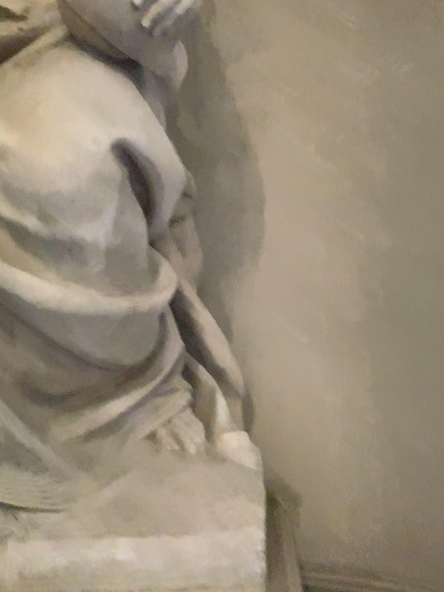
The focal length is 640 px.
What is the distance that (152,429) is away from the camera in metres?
1.85

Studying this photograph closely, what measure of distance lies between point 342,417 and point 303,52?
1354 millimetres

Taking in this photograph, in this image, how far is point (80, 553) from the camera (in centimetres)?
147

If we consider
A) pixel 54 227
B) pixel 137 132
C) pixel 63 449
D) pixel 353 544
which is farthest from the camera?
pixel 353 544

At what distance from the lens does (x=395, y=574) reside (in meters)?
2.11

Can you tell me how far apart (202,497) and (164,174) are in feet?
2.67

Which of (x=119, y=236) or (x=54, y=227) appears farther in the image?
(x=119, y=236)

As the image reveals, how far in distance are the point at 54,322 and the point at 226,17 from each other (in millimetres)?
1660

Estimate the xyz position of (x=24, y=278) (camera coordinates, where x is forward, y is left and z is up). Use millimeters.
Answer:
(1396, 435, 40)

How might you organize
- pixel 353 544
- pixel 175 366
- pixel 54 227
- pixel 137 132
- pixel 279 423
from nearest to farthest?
pixel 54 227, pixel 137 132, pixel 175 366, pixel 353 544, pixel 279 423

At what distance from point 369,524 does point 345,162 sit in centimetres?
125

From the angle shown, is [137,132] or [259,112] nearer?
[137,132]

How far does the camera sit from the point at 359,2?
2.26 m

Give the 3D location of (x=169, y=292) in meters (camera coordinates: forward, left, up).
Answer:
(1.79, 0.15, 0.01)

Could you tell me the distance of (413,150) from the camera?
210 centimetres

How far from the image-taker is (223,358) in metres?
2.15

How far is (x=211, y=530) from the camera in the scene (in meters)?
1.48

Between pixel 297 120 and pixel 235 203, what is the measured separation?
0.39 metres

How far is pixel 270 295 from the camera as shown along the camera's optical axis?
239cm

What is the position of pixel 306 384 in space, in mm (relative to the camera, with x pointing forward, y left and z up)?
(2313, -304, -319)

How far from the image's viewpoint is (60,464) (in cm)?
157

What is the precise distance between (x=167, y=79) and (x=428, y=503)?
5.07ft

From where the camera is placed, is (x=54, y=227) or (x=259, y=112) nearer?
(x=54, y=227)
